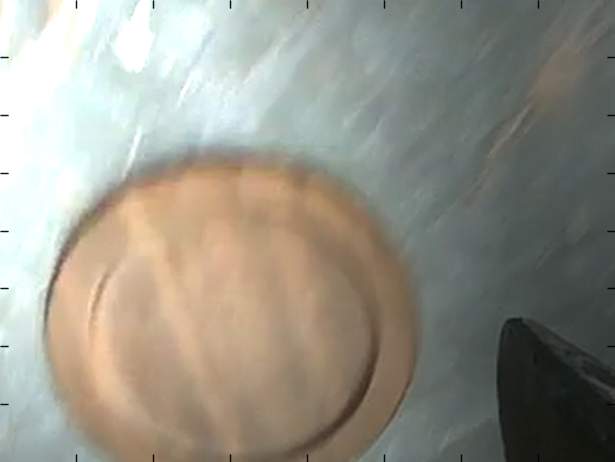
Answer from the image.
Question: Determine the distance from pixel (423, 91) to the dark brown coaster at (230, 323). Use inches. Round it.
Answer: 3

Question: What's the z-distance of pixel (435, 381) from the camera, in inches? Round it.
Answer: 10

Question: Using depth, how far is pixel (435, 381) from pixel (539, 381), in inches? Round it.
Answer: 5

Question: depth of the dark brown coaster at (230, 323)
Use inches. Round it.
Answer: 10

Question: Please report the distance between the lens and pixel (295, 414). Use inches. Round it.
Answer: 10

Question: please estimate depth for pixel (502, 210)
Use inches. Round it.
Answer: 10

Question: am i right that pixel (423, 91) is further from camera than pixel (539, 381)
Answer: Yes.

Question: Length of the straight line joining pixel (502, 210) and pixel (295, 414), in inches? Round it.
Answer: 3

